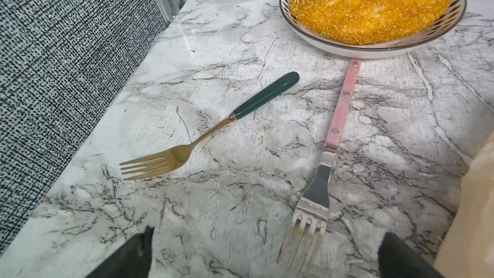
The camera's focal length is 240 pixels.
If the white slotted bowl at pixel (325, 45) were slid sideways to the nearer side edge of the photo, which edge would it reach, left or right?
right
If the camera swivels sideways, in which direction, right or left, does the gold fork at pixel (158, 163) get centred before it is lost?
left
